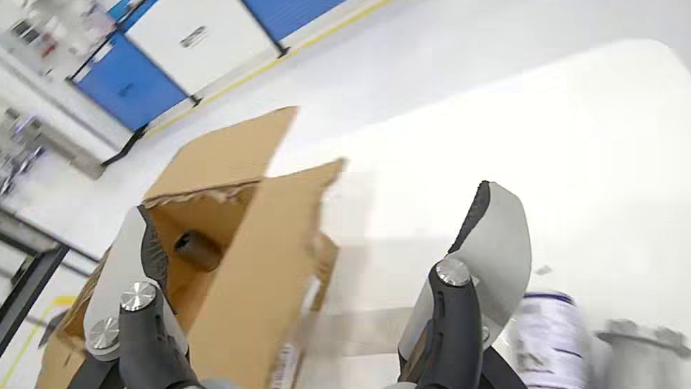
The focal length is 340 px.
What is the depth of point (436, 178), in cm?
44.9
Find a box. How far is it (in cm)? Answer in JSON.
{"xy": [243, 314], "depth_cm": 27.6}
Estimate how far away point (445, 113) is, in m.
0.514
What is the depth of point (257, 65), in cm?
352.7
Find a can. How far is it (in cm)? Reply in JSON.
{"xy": [549, 337], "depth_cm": 23.6}
